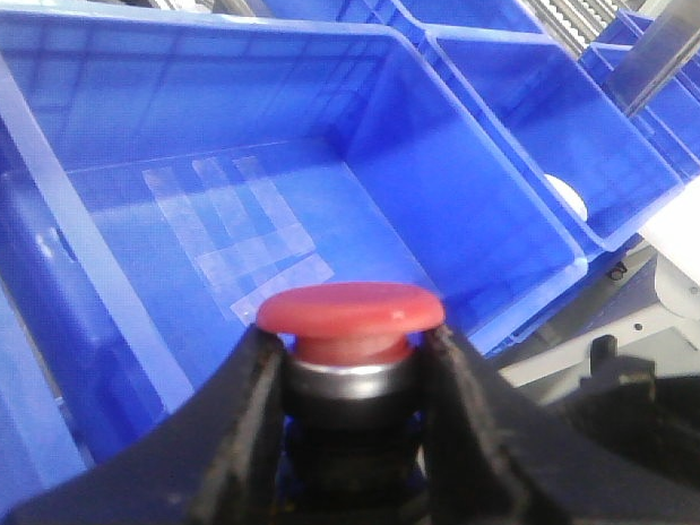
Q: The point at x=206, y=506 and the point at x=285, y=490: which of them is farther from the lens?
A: Looks like the point at x=285, y=490.
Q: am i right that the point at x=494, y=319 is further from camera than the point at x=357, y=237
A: No.
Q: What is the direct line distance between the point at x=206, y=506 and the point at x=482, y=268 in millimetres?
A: approx 565 mm
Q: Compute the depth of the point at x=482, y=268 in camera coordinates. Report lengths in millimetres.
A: The point at x=482, y=268 sits about 608 mm away.
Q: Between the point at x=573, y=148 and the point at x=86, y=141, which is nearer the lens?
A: The point at x=86, y=141 is closer to the camera.
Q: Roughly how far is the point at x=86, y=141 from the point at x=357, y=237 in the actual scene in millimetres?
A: About 295 mm apart.
